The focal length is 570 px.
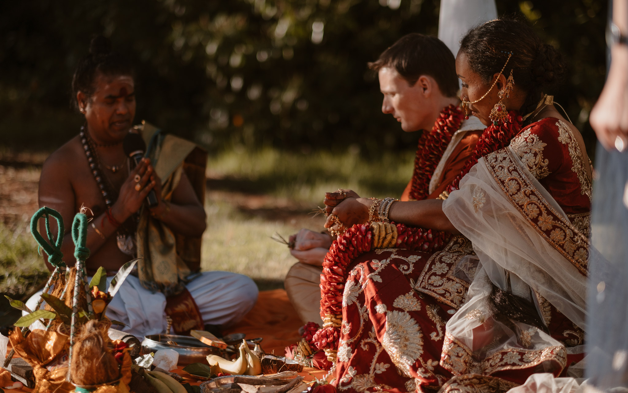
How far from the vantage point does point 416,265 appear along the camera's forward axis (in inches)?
104

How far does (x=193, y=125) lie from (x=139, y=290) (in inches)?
319

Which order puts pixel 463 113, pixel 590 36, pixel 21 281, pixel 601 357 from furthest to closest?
pixel 590 36
pixel 21 281
pixel 463 113
pixel 601 357

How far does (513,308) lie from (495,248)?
27 centimetres

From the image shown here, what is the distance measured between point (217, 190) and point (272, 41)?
2884 mm

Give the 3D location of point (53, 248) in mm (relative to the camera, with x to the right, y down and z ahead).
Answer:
(-1063, 212, 2328)

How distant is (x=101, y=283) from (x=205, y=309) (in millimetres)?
1424

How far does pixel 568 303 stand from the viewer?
2.43 metres

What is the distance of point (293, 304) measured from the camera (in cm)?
354

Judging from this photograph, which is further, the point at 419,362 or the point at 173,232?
the point at 173,232

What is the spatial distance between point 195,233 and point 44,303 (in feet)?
3.83

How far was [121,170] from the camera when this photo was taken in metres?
3.62

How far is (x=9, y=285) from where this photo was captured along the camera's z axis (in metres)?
4.09

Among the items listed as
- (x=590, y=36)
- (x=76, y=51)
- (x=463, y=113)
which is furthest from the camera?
(x=76, y=51)

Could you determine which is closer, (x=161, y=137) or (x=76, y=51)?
(x=161, y=137)

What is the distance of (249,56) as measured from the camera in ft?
31.8

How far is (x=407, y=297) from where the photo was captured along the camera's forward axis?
2.53 metres

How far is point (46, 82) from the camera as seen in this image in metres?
11.7

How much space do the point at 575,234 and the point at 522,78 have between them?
0.75 metres

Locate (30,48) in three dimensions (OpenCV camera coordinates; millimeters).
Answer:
(-5825, -3046, 11719)

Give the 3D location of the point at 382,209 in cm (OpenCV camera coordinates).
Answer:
(33, 6, 278)

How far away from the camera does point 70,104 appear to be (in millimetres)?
3650

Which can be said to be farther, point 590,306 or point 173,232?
point 173,232
